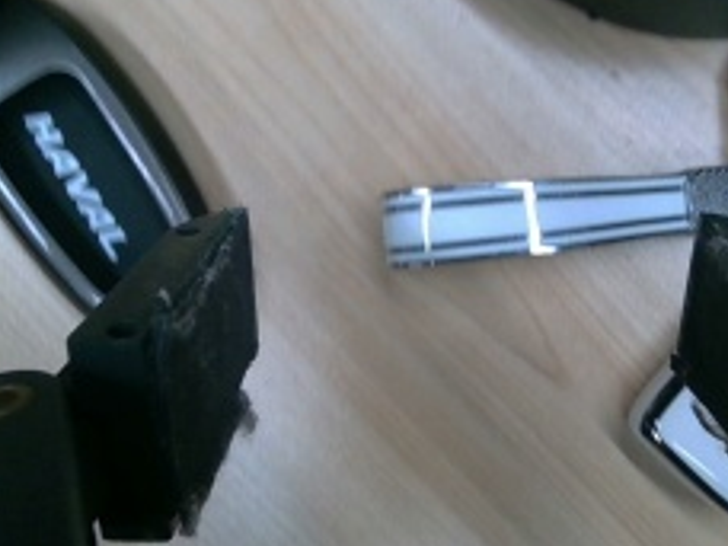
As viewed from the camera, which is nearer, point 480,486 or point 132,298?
point 132,298

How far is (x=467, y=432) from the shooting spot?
17.2 cm

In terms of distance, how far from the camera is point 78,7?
17.0cm

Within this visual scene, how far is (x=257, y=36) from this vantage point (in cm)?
17.0

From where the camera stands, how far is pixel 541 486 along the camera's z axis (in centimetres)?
17.3

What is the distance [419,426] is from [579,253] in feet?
0.191

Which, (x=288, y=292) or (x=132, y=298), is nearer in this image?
(x=132, y=298)

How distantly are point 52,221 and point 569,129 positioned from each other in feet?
0.405

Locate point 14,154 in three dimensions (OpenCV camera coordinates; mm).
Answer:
(-77, -26, 157)

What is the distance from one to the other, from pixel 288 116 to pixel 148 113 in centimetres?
3.3

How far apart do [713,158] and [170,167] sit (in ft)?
0.435

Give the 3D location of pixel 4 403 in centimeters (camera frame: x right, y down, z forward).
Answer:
(-3.4, 1.2, 6.9)

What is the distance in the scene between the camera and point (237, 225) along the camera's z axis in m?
0.100

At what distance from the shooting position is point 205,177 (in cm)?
17.2

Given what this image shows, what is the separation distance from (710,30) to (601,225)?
0.185ft

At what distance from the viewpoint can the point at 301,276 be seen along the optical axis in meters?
0.172

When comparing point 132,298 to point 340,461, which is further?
point 340,461

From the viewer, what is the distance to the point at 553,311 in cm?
17.1

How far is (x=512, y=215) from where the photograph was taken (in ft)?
0.491

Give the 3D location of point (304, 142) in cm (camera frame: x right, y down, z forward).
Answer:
(-1.4, -3.2, 17.1)

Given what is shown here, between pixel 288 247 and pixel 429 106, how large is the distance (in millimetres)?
49
